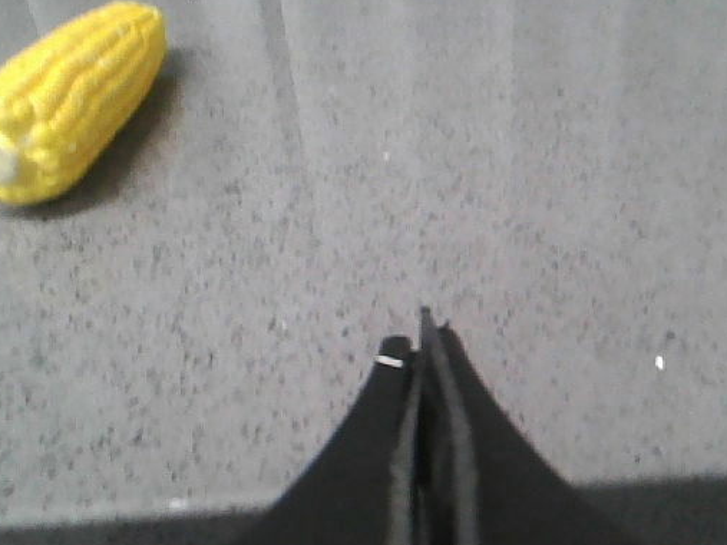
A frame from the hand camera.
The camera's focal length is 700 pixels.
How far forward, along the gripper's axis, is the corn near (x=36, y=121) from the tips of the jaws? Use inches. Estimated 6.2 in.
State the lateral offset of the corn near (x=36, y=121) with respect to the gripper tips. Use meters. That's 0.143 m to the left.
